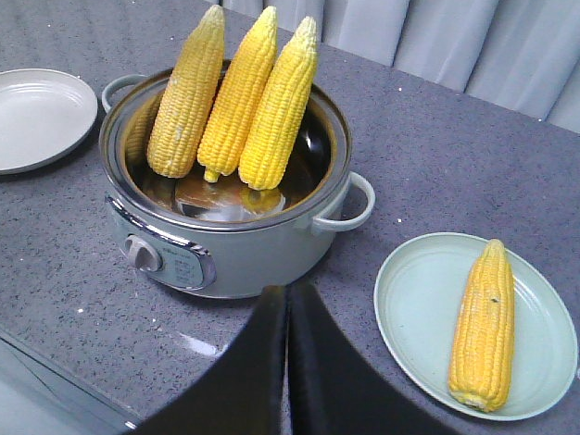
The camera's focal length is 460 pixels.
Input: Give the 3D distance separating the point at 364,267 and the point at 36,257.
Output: 35.2 cm
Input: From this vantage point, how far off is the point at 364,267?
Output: 51.5 cm
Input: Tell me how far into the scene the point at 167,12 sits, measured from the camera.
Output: 81.9 cm
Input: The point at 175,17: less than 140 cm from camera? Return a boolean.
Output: True
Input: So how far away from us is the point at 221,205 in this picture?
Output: 50.5 cm
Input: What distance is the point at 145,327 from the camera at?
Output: 45.3 cm
